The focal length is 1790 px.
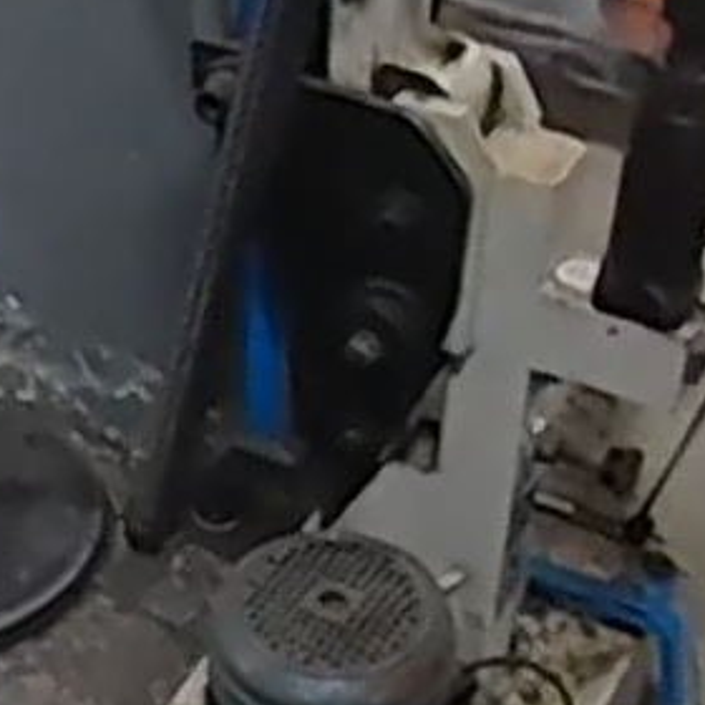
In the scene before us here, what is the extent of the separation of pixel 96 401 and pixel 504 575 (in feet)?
2.46

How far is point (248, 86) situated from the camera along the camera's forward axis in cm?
106.2

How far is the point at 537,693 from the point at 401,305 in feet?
1.26

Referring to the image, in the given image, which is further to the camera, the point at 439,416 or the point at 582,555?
the point at 582,555

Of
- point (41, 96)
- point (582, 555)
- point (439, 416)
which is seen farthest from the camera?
point (41, 96)

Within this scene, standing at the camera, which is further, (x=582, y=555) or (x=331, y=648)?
(x=582, y=555)

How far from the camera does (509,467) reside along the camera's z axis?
1.22m

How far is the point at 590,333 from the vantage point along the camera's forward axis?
3.721ft

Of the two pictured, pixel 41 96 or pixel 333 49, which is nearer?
pixel 333 49

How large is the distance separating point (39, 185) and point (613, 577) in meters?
0.74

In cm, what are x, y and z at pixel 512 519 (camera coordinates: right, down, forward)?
(11.4, 12.0, 128.7)

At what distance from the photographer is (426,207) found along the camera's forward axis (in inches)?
43.16

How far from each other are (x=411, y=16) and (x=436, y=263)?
15.0cm

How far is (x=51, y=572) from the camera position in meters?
1.76

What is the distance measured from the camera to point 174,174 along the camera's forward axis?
1720mm

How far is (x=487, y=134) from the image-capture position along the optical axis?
3.589 feet

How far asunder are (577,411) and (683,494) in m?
0.12

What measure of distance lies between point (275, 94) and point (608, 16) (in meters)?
0.41

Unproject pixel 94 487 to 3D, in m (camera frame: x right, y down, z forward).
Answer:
(-0.266, 0.139, 1.833)

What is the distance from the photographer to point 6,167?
184.0cm

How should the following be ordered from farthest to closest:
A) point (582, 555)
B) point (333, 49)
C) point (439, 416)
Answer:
point (582, 555)
point (439, 416)
point (333, 49)

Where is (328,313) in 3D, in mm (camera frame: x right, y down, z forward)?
(-16, -25, 1180)

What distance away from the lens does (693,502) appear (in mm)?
1527
